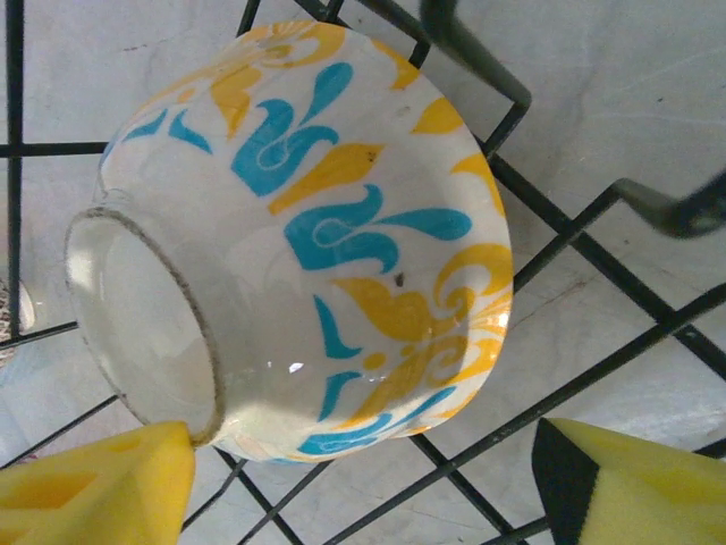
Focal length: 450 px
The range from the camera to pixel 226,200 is 79 millimetres.
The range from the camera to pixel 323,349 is 76 millimetres.
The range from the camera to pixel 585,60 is 103 millimetres.
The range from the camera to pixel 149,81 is 191 millimetres.
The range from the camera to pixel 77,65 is 217 millimetres.
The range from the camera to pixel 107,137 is 223 millimetres.
